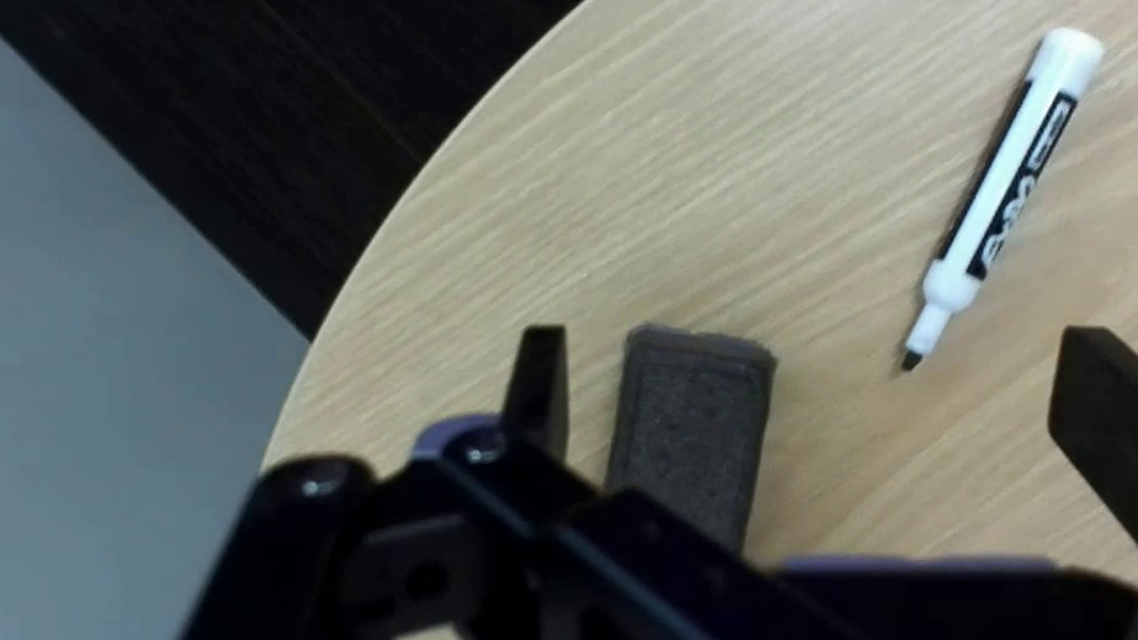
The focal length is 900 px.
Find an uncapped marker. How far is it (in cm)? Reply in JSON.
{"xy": [1003, 182], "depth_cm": 28.7}
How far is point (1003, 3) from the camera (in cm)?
29.6
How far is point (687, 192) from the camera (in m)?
0.310
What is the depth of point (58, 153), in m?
0.919
